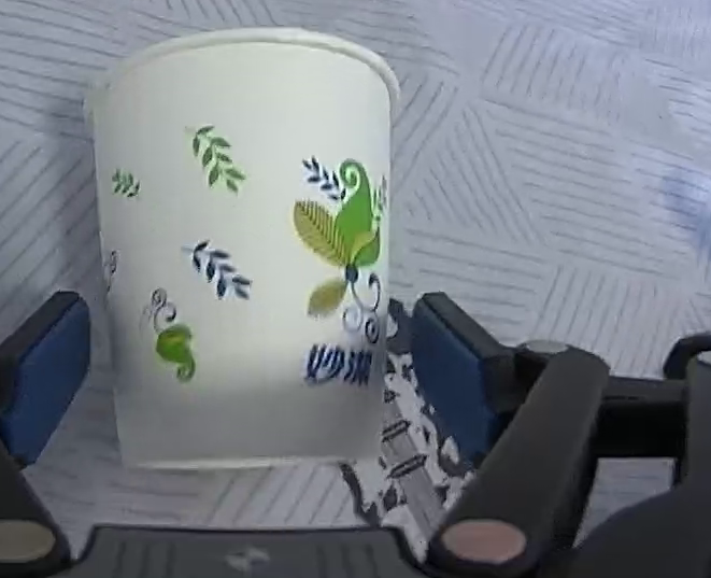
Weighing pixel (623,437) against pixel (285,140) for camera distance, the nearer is pixel (623,437).
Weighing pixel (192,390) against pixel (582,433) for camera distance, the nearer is pixel (582,433).
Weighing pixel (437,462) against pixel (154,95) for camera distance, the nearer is pixel (154,95).
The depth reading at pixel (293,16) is 246 millimeters.
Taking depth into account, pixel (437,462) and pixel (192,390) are 89 millimeters apart.
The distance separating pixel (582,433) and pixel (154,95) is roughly 94 millimeters.
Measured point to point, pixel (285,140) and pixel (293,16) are 124 millimeters apart.
